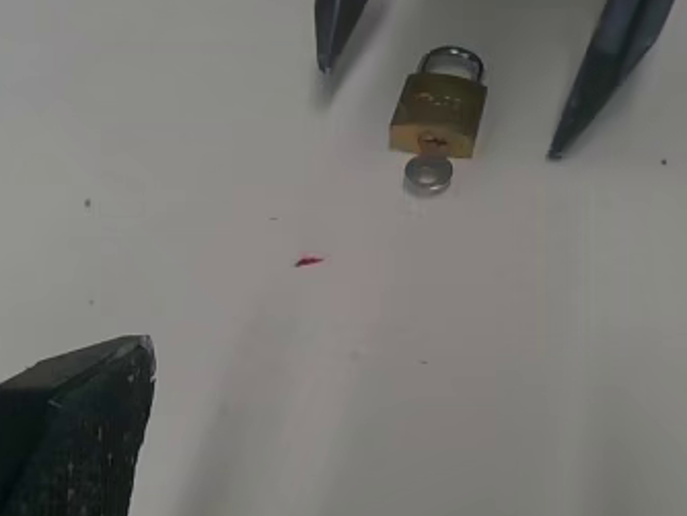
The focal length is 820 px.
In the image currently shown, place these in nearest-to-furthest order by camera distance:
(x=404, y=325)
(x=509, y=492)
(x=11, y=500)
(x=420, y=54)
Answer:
(x=11, y=500) < (x=509, y=492) < (x=404, y=325) < (x=420, y=54)

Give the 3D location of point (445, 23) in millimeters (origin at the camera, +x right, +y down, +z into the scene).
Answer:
(32, -73, 256)

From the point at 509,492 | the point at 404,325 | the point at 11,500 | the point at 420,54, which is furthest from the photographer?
the point at 420,54

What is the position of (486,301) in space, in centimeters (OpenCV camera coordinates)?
(3.3, 1.0, 18.8)

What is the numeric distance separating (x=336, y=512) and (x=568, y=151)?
0.113 m

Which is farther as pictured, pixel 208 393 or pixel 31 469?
pixel 208 393

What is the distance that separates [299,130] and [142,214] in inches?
1.97

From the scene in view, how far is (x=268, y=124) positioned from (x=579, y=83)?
3.43 inches

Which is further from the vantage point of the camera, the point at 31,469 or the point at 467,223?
the point at 467,223

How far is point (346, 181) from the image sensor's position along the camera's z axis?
21.9 centimetres

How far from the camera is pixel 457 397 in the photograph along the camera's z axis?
173mm

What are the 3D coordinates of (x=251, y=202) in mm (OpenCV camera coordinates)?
(-24, -15, 218)

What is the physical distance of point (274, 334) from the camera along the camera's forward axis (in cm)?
19.0

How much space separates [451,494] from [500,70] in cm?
13.1

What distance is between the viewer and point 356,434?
0.559ft

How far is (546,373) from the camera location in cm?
17.4

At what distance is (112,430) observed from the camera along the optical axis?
0.288 feet

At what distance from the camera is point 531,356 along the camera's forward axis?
177 mm

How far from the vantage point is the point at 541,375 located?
17.3 centimetres

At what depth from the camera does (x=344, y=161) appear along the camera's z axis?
8.83 inches

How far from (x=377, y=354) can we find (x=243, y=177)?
7.0 centimetres

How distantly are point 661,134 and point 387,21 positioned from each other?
0.095m

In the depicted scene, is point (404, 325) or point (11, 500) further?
point (404, 325)
